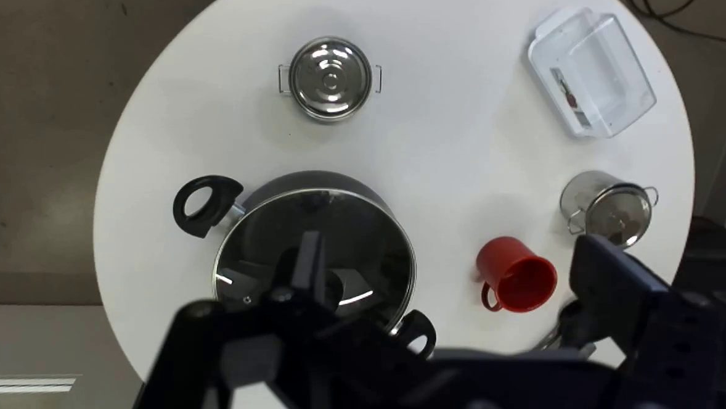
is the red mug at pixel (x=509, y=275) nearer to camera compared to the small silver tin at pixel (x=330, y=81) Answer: No
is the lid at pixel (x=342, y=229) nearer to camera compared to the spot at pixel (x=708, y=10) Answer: Yes
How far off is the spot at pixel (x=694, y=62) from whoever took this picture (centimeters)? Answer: 141.6 centimeters
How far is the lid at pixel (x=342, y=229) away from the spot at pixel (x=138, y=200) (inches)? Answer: 10.9 inches
